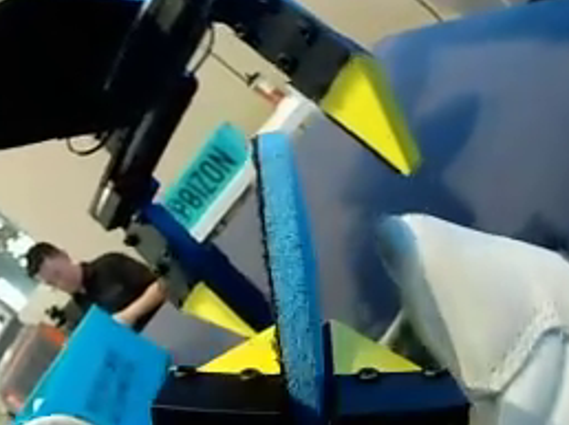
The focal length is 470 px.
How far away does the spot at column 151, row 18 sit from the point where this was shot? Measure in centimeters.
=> It's 16.0cm away.
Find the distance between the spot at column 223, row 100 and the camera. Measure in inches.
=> Maybe 83.8in.
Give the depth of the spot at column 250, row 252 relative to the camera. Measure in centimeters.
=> 69.0cm or so.
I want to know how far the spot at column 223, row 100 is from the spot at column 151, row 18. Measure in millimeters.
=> 2033mm
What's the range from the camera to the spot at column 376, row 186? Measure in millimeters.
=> Approximately 455mm.
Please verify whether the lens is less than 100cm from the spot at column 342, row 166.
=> yes
